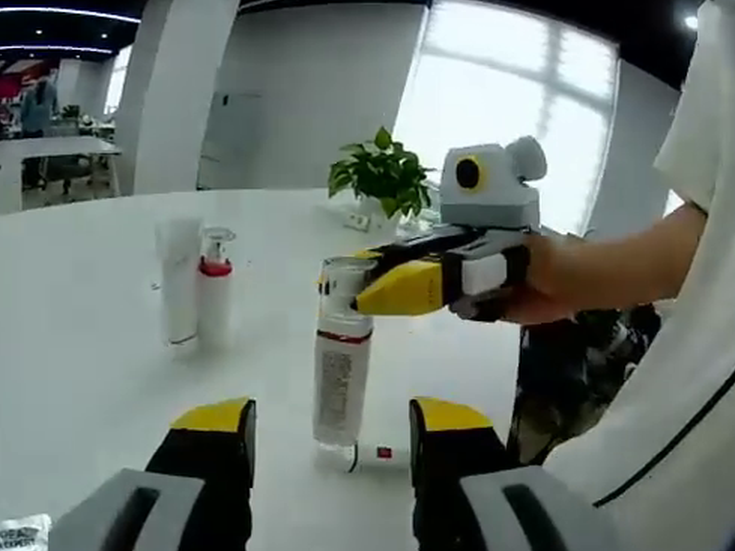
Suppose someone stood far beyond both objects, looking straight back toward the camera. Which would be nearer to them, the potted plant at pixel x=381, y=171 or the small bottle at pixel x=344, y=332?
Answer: the potted plant
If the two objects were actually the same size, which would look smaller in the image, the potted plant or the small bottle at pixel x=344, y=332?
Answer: the potted plant
